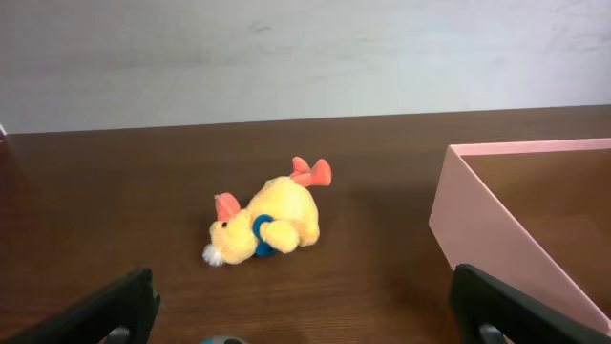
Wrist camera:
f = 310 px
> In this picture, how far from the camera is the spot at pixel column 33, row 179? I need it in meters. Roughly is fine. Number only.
0.47
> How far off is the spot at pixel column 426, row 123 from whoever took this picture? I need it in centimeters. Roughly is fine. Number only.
59
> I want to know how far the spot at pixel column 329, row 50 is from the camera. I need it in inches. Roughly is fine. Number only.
22
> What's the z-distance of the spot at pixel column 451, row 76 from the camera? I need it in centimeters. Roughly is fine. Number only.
60
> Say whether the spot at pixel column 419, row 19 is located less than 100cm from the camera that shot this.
yep
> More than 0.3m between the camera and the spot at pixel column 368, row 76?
yep
